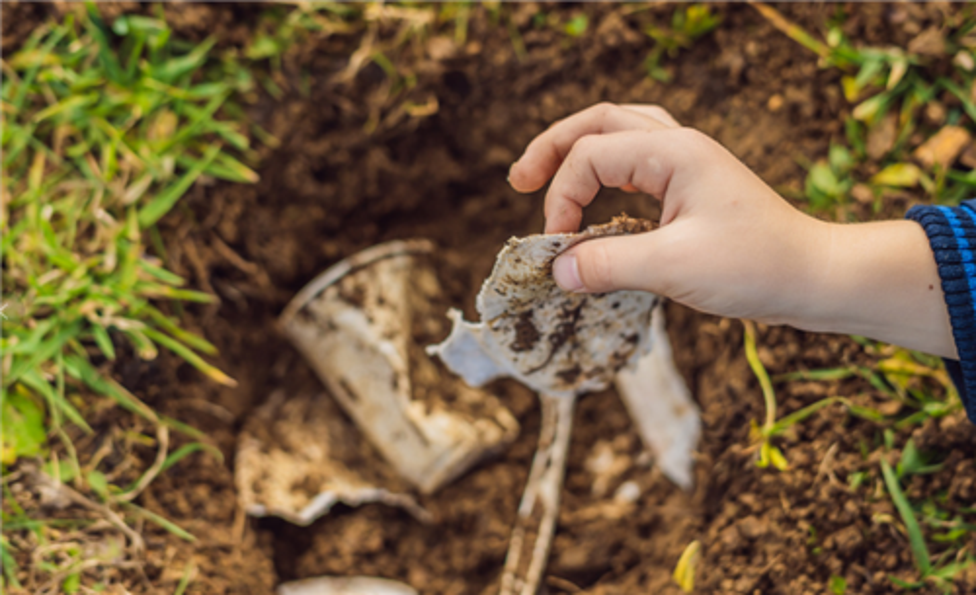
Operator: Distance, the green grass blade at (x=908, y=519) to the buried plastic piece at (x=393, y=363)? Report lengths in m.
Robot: about 0.183 m
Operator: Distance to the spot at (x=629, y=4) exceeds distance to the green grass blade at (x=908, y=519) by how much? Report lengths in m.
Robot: about 0.068 m
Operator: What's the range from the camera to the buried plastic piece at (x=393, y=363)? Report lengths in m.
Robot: about 0.309 m
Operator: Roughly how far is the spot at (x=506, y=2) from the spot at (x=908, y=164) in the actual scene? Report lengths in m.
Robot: about 0.163 m
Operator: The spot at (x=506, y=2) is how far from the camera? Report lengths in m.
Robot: about 0.323 m
